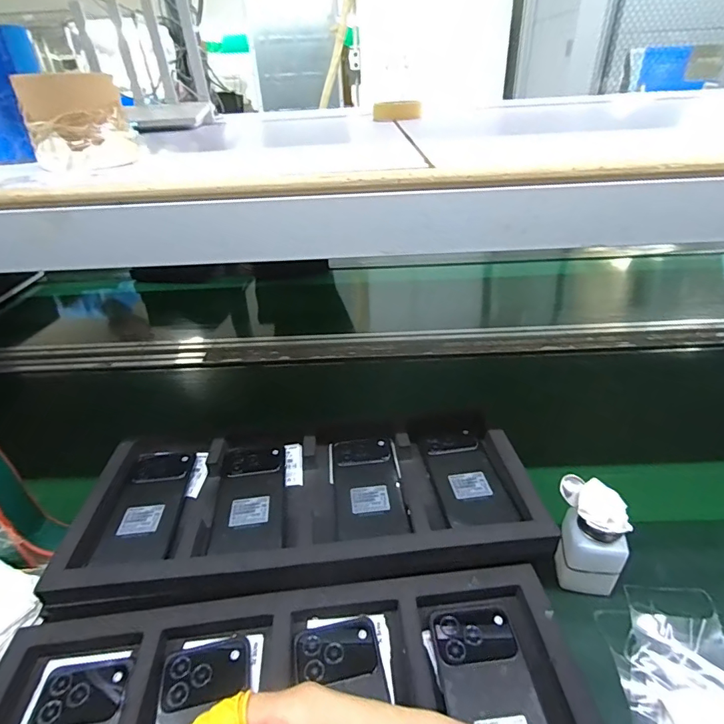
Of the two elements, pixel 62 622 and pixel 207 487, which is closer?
pixel 62 622

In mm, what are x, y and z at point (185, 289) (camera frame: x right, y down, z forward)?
(-550, -227, 1380)

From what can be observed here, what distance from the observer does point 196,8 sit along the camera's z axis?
103.9cm

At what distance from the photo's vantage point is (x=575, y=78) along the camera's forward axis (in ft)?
6.121

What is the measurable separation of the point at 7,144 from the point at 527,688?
29.01 inches

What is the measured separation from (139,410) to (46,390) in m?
0.213

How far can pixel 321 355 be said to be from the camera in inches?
36.55

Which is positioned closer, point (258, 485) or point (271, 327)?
point (258, 485)

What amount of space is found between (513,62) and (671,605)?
259.9 cm

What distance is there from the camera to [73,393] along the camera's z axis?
93.0 centimetres

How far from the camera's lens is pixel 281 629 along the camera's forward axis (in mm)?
399

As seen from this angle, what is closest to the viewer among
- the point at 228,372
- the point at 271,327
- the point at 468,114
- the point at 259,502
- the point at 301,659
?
the point at 301,659

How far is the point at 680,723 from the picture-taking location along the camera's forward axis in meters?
0.377

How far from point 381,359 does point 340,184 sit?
1.890ft

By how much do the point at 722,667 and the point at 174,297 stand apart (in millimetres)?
1451

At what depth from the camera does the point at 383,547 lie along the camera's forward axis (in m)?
0.421

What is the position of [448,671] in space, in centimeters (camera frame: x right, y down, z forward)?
(7.3, 26.3, 37.6)

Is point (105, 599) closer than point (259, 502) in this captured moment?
Yes

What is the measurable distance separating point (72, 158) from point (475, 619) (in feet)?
1.843

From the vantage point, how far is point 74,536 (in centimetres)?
43.9

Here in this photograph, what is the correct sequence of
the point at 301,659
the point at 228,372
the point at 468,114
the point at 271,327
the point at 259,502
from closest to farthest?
the point at 301,659 < the point at 259,502 < the point at 228,372 < the point at 271,327 < the point at 468,114

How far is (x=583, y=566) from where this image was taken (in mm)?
447

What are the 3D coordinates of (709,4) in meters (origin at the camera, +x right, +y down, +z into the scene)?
(1.420, -1.464, 1.813)
